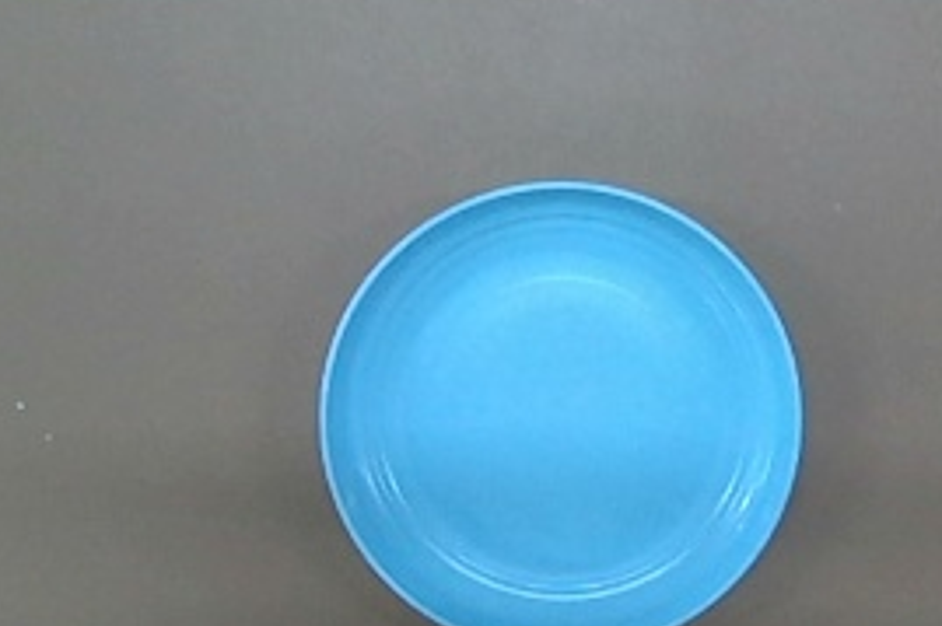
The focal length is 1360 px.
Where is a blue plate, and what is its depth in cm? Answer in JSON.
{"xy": [562, 372], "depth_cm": 57.3}
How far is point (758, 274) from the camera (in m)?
0.579
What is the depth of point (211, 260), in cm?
57.2
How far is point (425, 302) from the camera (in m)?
0.565
